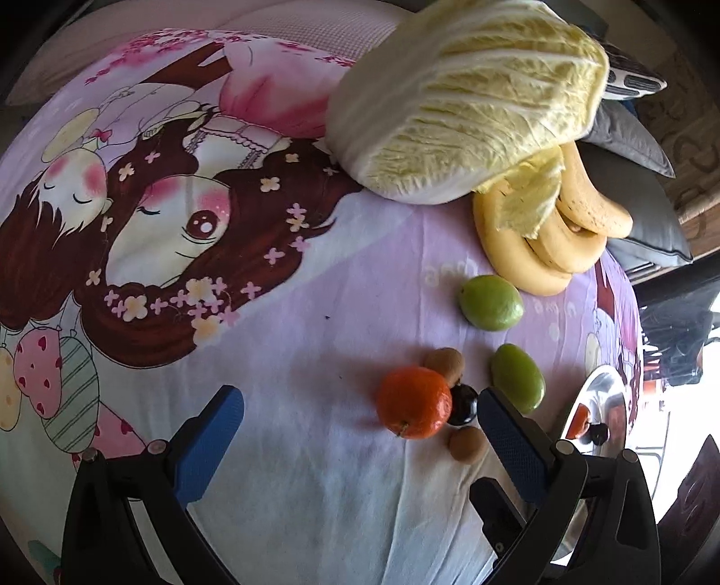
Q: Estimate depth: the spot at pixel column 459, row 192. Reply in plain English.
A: The distance from the camera to the spot at pixel column 459, row 192 is 0.144 m.
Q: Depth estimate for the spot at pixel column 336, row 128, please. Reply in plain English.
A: Looking through the camera, the spot at pixel column 336, row 128 is about 0.134 m away.
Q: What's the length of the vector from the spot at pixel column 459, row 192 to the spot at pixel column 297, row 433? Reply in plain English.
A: In the real scene, the spot at pixel column 459, row 192 and the spot at pixel column 297, row 433 are separated by 0.163 m, point to point.
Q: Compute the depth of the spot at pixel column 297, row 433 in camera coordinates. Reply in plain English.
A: The spot at pixel column 297, row 433 sits 0.132 m from the camera.
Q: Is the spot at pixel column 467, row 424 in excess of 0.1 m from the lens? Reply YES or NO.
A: YES.
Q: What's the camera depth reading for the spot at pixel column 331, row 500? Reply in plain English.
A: The spot at pixel column 331, row 500 lies at roughly 0.128 m from the camera.
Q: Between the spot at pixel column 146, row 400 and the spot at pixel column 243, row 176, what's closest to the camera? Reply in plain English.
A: Looking at the spot at pixel column 146, row 400 and the spot at pixel column 243, row 176, the camera sits closer to the spot at pixel column 146, row 400.
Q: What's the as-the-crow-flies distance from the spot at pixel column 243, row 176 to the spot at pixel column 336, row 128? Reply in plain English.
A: A string stretched from the spot at pixel column 243, row 176 to the spot at pixel column 336, row 128 would measure 0.067 m.
